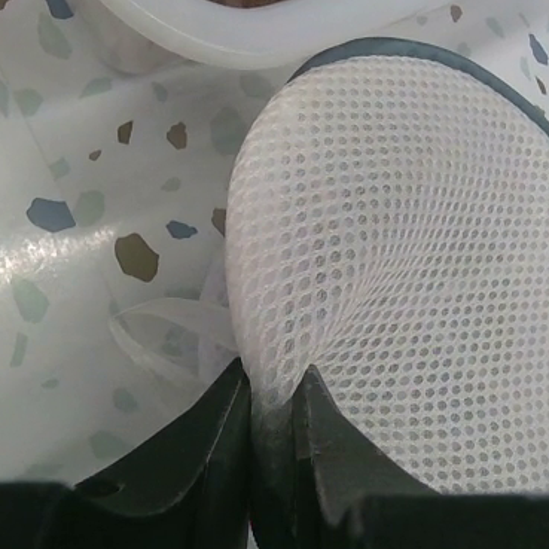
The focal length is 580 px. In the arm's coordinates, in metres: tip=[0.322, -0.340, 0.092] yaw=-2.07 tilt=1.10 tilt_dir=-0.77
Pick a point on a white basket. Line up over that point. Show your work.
White basket: pixel (146, 21)
Going straight down, the gripper lands at: (180, 378)
Offset right in the image ≈ -0.045 m
Offset up in the image ≈ 0.069 m
Image right, in the arm's axes = (cos(yaw), sin(yaw)) = (cos(-2.07), sin(-2.07)) = (-0.479, -0.878)
Image up, in the arm's axes = (-sin(yaw), cos(yaw)) = (0.878, -0.479)
Move = offset right * image right + offset up * image up = -0.045 * (-0.479, -0.878) + 0.069 * (0.878, -0.479) = (0.082, 0.006) m
Goal = tip + move = (0.322, -0.340) + (0.082, 0.006) = (0.404, -0.334) m
Distance to move = sqrt(0.082^2 + 0.006^2) = 0.082 m
Lined up before moving (within 0.02 m)? 0.082 >= 0.02, so no
